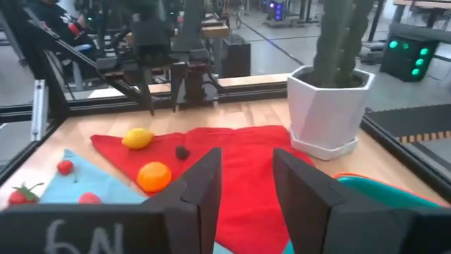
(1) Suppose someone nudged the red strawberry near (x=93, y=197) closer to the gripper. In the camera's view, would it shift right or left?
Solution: right
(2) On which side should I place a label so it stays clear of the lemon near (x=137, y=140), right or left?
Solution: right
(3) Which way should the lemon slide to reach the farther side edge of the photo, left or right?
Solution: right
